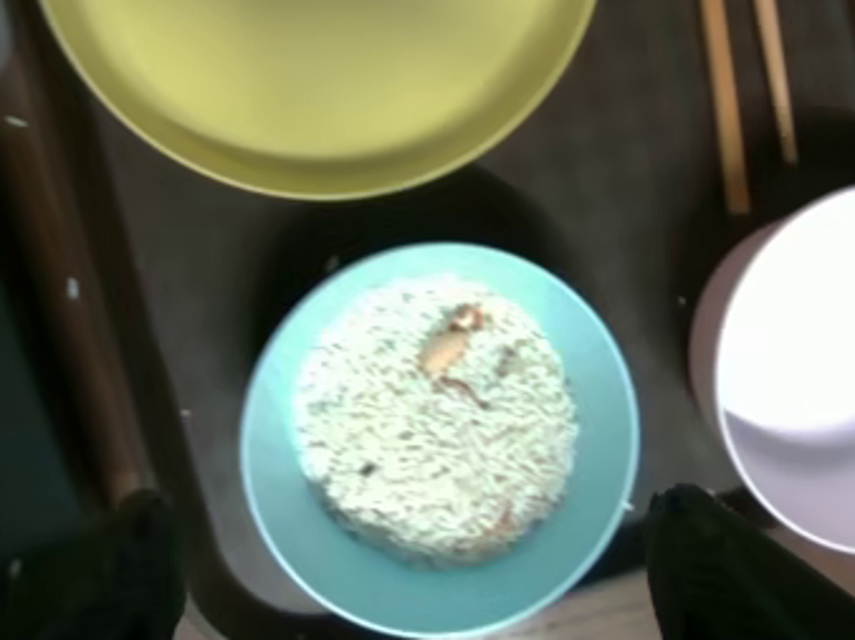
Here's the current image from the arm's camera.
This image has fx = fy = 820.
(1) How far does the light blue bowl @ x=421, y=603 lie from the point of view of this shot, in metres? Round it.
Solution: approximately 0.26 m
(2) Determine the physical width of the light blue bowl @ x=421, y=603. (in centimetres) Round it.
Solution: approximately 12 cm
